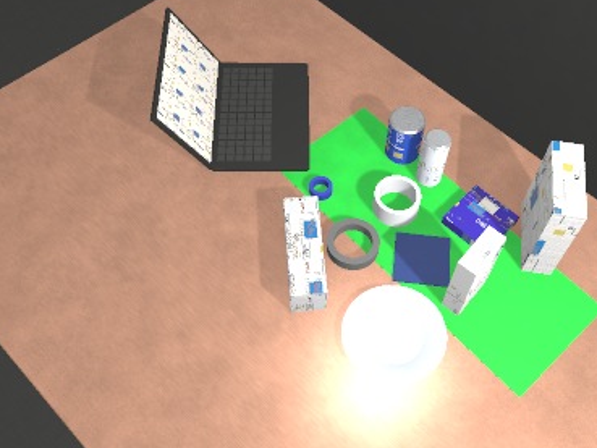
- range to the tile located at (421, 259): 1.34 meters
- the box located at (478, 215) depth: 1.37 meters
- distance from camera to the spot at (162, 65): 1.39 meters
- real distance the box located at (478, 215) to the tile located at (421, 259): 0.15 meters
- the can located at (405, 135) observed depth: 1.38 meters
- range to the spot at (148, 206): 1.42 meters
- the spot at (97, 178)/the spot at (434, 340) farther from lens: The spot at (97, 178)
- the spot at (309, 224) depth: 1.31 meters
